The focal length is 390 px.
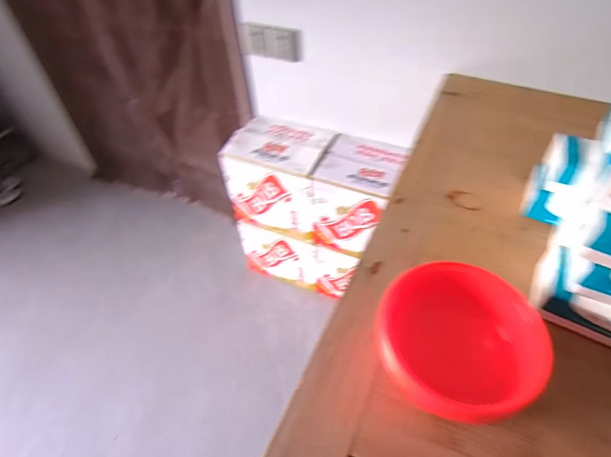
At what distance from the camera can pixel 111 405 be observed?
4.355 ft

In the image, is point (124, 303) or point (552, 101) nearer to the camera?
point (552, 101)

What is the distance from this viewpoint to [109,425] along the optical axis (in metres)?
1.28

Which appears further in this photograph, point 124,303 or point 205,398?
point 124,303

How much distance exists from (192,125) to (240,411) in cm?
108.0

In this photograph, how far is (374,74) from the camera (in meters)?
1.14

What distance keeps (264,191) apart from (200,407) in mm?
753

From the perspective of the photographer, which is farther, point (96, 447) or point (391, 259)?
point (96, 447)

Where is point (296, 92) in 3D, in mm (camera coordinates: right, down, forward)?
(-24, -416, 1177)

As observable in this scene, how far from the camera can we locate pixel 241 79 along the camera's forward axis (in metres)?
1.25

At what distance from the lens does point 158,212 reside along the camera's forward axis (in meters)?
1.96

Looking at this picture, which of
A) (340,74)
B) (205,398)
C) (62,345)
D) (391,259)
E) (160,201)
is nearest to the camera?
(391,259)

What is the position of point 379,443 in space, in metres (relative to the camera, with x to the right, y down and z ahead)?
(0.080, 0.228, 0.412)

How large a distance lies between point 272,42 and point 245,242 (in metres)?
0.73

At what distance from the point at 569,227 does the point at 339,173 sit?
0.63 metres

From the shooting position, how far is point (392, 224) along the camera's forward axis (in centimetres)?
61.2

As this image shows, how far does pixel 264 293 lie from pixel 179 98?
2.626ft

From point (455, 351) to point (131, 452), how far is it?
3.928 ft

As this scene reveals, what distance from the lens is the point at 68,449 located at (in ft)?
4.10

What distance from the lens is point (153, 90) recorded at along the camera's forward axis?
4.841 ft

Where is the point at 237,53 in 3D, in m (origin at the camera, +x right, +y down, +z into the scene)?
(-0.207, -0.539, 1.185)

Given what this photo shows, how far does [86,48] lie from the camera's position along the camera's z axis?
1648 millimetres

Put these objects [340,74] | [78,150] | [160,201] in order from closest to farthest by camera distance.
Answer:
[340,74] → [160,201] → [78,150]
